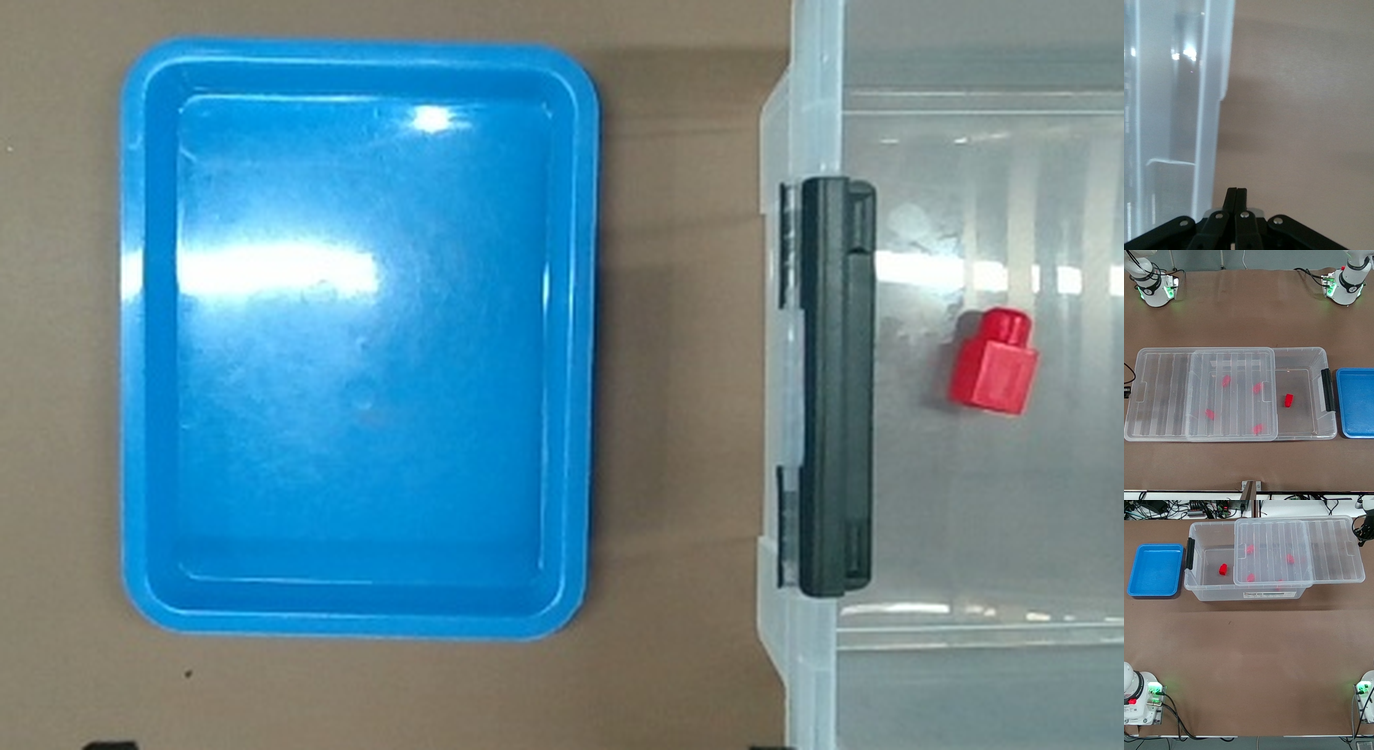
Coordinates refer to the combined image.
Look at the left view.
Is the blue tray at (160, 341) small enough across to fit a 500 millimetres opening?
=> Yes
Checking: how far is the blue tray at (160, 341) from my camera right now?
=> About 585 millimetres
